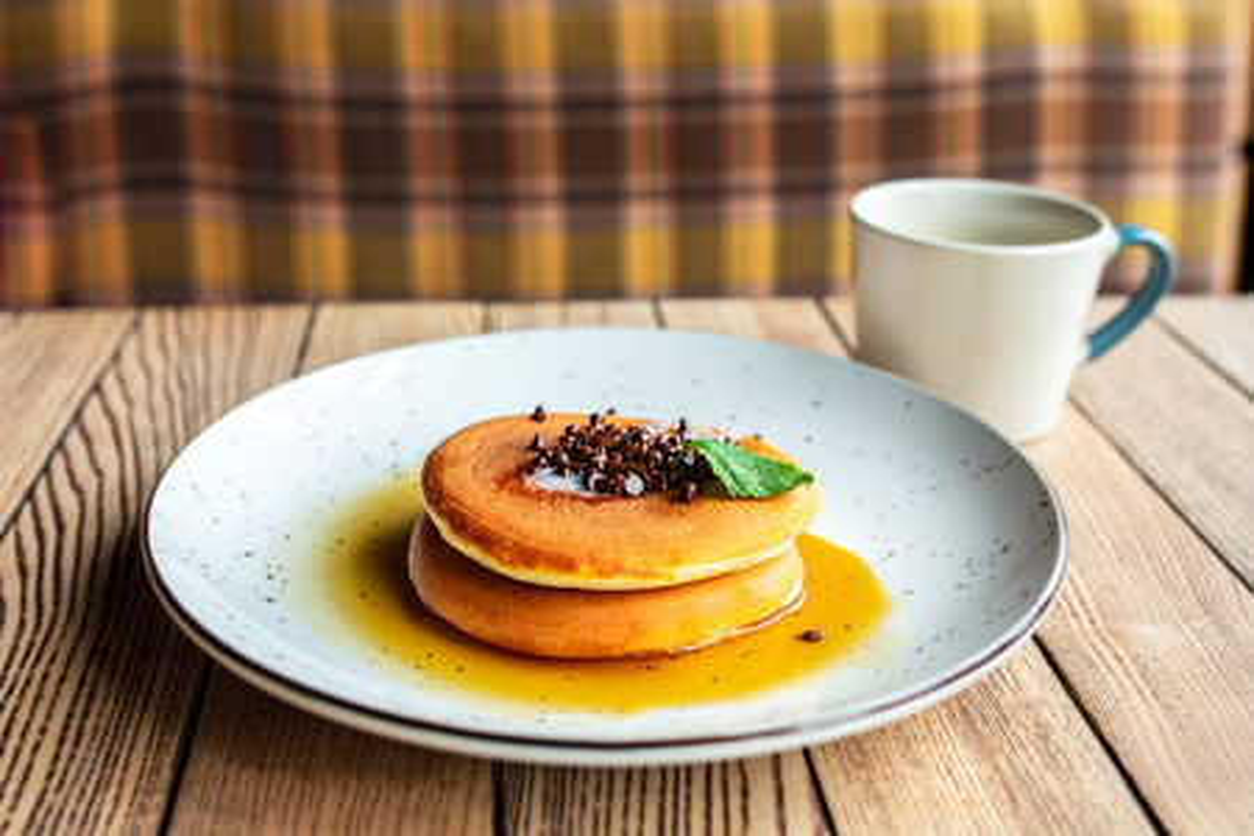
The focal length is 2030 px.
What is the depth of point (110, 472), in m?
0.677
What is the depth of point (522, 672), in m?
0.537
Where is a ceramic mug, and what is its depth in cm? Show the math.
Pixel: (990, 291)
Edge pixels: (854, 266), (1141, 319)
Span in pixels = √((1141 − 854)² + (319 − 266)²) = 292 px
Real span ≈ 10.3 cm
Distance from the camera = focal length × real span / span in pixels = 2030 × 10.3 / 292 = 71.6 cm
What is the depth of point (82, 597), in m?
0.593
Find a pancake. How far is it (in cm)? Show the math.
Pixel: (592, 522)
Edge pixels: (422, 491), (790, 542)
Span in pixels = √((790 − 422)² + (542 − 491)²) = 372 px
Real span ≈ 10.1 cm
Distance from the camera = focal length × real span / span in pixels = 2030 × 10.1 / 372 = 55.1 cm
